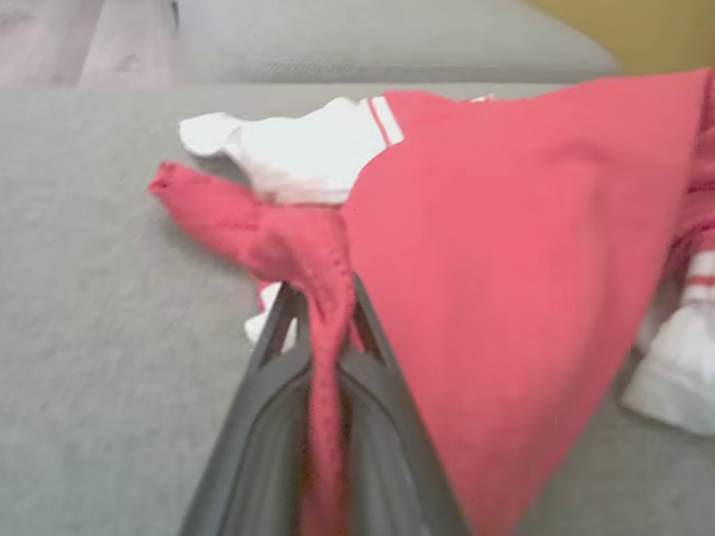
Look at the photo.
From the camera, how far is the spot at 55,217?
A: 0.214m B: 0.993m C: 0.595m D: 0.357m
A: 0.214m
From the camera, how far is the garment at 524,262?
A: 0.149m B: 0.032m C: 0.089m D: 0.054m
A: 0.149m
From the camera, how far is the spot at 300,10?
A: 0.404m B: 0.634m C: 0.258m
B: 0.634m
From the camera, how far is the spot at 418,64?
A: 1.284m B: 0.601m
B: 0.601m
From the camera, how far is the spot at 9,461?
A: 0.097m B: 0.138m
B: 0.138m
From the camera, how far is the spot at 22,283?
A: 0.370m B: 0.183m
B: 0.183m
Which one is less deep in the scene, the spot at 30,425 or the spot at 677,15?
A: the spot at 30,425 B: the spot at 677,15
A: the spot at 30,425
